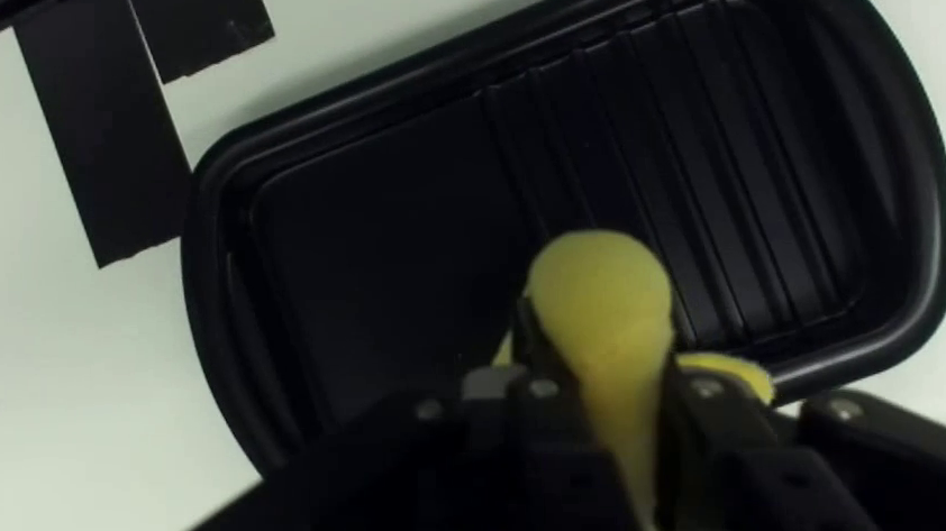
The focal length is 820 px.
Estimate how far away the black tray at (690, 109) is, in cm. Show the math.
Real size ~ 25.2 cm
Edge pixels: (205, 372), (927, 101)
Apparent size = sqrt((927 - 205)**2 + (372 - 101)**2) = 771 px
Depth = focal length * real size / apparent size = 820 * 25.2 / 771 = 26.8 cm
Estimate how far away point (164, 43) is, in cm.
32.7
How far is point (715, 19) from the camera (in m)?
0.291
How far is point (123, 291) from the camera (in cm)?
32.7
